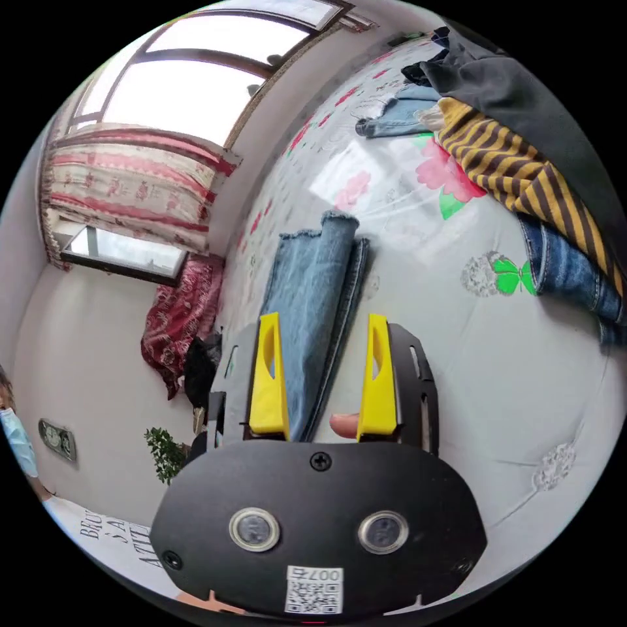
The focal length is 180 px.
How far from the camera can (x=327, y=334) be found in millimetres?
200

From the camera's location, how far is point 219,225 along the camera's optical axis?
1456mm

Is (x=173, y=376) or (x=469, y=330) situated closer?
(x=469, y=330)

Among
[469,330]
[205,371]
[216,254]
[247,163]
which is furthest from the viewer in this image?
[216,254]

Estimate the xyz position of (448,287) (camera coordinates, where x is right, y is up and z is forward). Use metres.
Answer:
(0.108, 0.027, 0.122)

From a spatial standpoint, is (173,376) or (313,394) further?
(173,376)

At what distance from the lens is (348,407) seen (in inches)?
7.20

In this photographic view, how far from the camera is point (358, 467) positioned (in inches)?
1.66

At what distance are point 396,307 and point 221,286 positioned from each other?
5.647 feet

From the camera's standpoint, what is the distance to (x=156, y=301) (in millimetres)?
1315

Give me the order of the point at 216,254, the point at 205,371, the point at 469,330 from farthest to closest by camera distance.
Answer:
the point at 216,254
the point at 205,371
the point at 469,330

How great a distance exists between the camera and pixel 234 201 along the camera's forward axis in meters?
1.309

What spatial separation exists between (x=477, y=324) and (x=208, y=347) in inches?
40.12

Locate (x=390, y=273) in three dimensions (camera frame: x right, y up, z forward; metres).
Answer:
(0.077, 0.047, 0.172)

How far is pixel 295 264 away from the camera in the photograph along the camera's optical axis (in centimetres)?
31.2

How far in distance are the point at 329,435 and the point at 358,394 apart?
0.235 ft

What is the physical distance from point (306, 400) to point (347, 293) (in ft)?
0.435

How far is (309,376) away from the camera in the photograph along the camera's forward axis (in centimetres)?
20.1

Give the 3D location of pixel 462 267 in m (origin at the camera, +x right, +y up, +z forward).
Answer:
(0.118, 0.042, 0.114)

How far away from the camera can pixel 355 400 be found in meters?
0.178

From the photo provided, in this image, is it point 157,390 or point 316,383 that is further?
point 157,390

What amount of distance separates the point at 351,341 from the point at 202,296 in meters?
1.658

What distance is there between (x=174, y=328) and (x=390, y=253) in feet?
5.386
